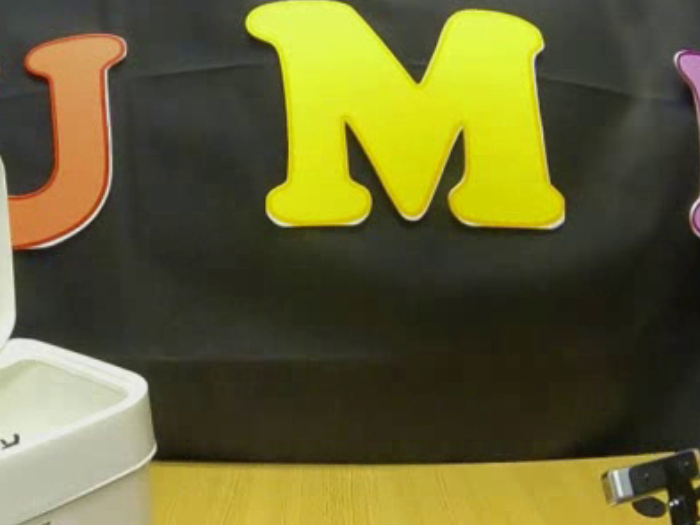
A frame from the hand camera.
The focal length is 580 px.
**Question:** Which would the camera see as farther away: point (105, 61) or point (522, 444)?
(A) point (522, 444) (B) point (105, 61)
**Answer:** A

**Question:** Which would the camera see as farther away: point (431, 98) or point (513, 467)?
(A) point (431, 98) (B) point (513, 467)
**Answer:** B

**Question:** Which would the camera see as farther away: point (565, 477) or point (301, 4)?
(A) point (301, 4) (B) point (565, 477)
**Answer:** B

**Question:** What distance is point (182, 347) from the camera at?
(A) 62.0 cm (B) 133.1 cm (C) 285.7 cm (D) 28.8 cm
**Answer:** A

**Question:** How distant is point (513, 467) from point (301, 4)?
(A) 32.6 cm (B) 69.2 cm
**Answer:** B

